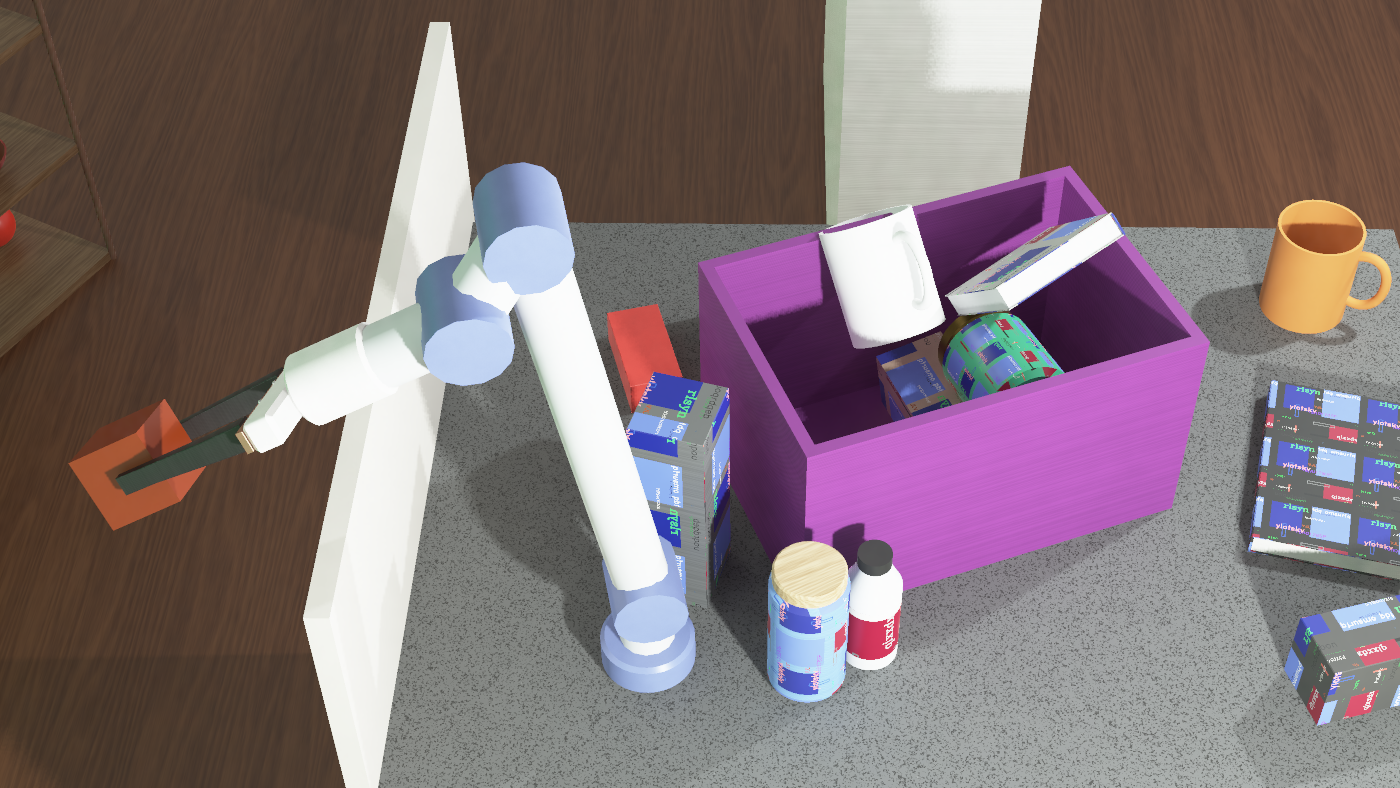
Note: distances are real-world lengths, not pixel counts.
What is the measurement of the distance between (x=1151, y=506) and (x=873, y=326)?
32.3 centimetres

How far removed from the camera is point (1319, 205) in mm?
2060

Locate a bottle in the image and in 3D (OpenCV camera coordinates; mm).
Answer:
[873,607], at (148, 183, 1721)

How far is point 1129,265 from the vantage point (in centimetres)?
183.7

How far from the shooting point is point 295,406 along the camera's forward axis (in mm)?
1449

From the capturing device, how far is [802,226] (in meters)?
2.205

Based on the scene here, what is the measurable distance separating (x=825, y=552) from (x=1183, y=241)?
709mm

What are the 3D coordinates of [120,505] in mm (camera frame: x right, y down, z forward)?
(-430, 83, 1494)

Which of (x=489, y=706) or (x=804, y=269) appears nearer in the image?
(x=489, y=706)

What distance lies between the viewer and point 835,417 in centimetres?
199.8

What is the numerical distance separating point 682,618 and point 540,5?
7.803 feet

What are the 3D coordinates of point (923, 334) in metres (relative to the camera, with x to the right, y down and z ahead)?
(0.222, -0.059, 2.000)

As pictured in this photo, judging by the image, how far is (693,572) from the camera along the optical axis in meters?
1.803

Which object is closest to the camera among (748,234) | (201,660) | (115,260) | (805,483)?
(805,483)

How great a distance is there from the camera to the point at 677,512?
1751 millimetres

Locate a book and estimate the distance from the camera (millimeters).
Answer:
(1035, 265), 1713 millimeters

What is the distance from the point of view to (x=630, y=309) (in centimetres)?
206.1

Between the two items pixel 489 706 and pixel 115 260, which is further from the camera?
pixel 115 260

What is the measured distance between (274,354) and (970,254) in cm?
158.2
